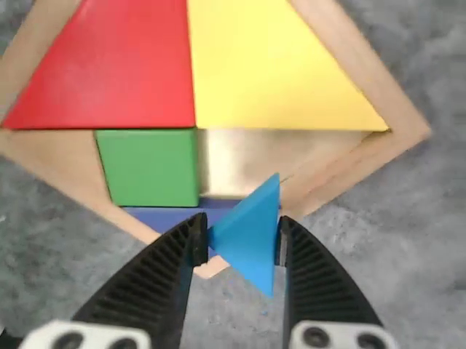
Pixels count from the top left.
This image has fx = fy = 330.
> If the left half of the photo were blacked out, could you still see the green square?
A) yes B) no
B) no
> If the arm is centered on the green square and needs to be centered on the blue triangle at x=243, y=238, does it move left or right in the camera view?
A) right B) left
A) right
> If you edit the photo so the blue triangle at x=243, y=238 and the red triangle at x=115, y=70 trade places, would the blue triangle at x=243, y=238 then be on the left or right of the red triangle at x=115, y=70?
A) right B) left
B) left
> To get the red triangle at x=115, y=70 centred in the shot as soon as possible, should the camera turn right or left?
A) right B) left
B) left
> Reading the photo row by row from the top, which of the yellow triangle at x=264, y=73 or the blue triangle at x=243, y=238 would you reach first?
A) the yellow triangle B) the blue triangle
A) the yellow triangle
